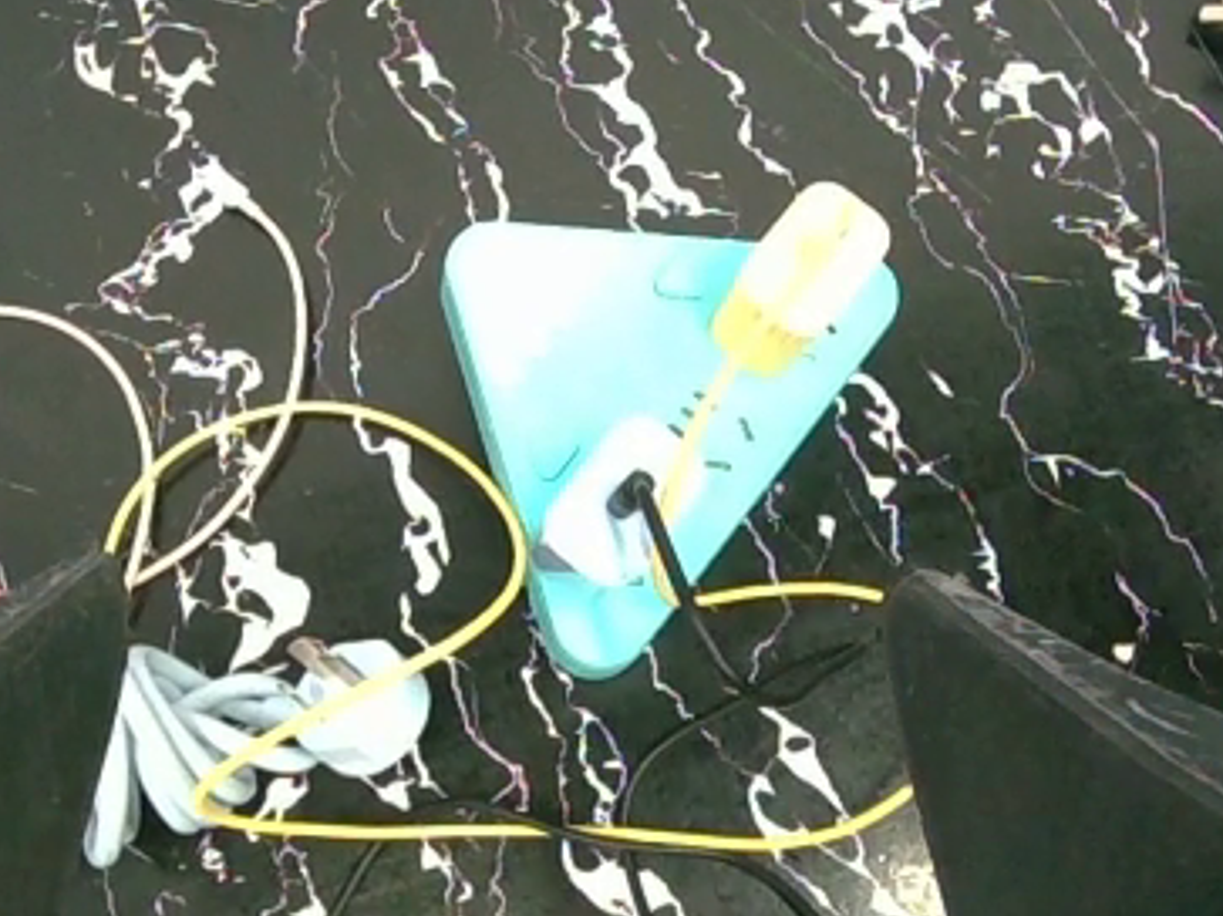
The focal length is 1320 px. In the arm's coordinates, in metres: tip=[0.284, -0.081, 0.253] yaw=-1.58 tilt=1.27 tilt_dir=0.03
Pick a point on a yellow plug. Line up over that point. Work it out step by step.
Yellow plug: at (830, 240)
Going straight down, the gripper lands at: (603, 825)
Offset right in the picture ≈ 0.064 m
Offset up in the picture ≈ 0.139 m
Picture right, in the arm's axes = (cos(yaw), sin(yaw)) = (cos(-1.58), sin(-1.58)) = (-0.009, -1.000)
Picture up, in the arm's axes = (-sin(yaw), cos(yaw)) = (1.000, -0.009)
Move = offset right × picture right + offset up × picture up = 0.064 × (-0.009, -1.000) + 0.139 × (1.000, -0.009) = (0.138, -0.065) m
New position = tip + move = (0.284, -0.081) + (0.138, -0.065) = (0.422, -0.146) m
Length of the move = √(0.138² + (-0.065)²) = 0.153 m
Lined up to begin with (within 0.02 m)? 0.153 ≥ 0.02, so no
